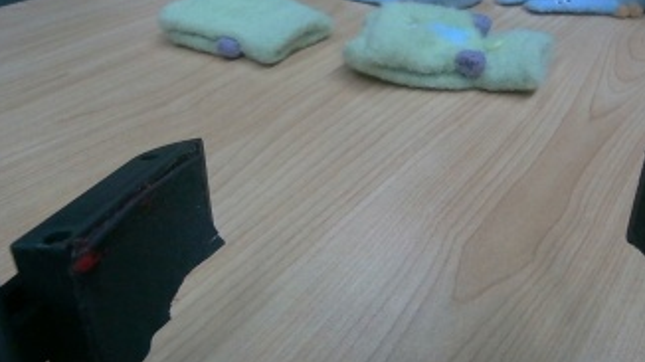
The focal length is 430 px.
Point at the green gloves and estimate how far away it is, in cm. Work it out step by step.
Pixel: (248, 22)
Opposite edges: (164, 7), (325, 38)
Span in the image = √((325 − 164)² + (38 − 7)²) = 164 px
True span ≈ 11.5 cm
Distance from the camera = focal length × true span / span in the image = 430 × 11.5 / 164 = 30.2 cm
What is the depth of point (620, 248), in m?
0.154
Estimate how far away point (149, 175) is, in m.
0.072
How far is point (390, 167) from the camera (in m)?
0.193
